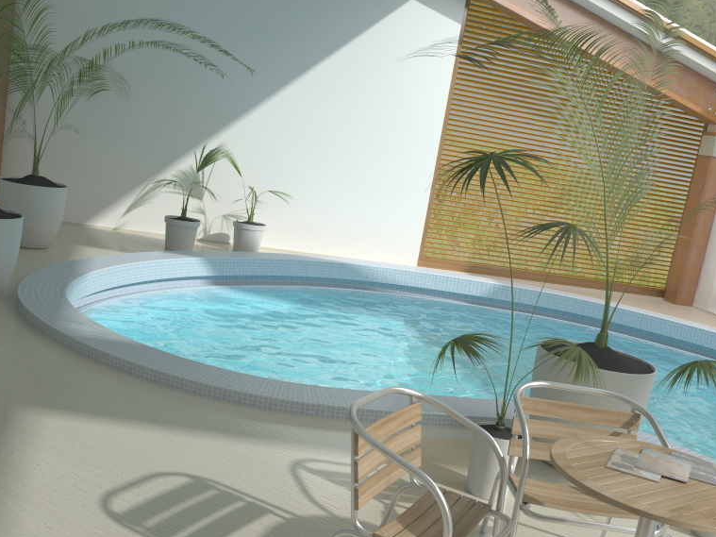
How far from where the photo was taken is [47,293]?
634 cm

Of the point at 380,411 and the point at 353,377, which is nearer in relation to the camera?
the point at 380,411

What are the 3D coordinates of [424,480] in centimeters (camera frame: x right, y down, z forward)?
(21, 66, 258)

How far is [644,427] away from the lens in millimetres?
6692

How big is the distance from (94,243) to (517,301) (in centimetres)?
531

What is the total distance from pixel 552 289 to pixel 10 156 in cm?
729

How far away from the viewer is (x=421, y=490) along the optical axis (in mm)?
3191

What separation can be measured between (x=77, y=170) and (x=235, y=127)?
1.99 metres

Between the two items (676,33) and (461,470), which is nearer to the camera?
(461,470)

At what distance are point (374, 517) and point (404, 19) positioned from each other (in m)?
8.40

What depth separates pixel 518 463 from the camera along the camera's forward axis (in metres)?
4.65

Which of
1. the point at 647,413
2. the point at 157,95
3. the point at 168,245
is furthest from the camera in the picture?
the point at 157,95

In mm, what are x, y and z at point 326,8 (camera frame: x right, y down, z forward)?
(-390, -3242, 10586)

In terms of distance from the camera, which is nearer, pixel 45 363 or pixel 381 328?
pixel 45 363

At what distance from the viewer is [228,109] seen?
1050 cm

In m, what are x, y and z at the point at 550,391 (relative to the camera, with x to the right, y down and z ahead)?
(1.05, 0.67, 4.57)

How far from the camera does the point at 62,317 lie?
5.73m

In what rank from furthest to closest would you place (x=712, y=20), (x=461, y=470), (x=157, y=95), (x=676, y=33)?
(x=712, y=20) > (x=157, y=95) > (x=676, y=33) > (x=461, y=470)

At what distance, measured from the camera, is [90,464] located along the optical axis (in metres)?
3.71

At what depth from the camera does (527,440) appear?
3213 mm

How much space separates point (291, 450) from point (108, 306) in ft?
12.9

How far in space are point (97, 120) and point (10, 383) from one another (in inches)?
245

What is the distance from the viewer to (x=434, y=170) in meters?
11.4
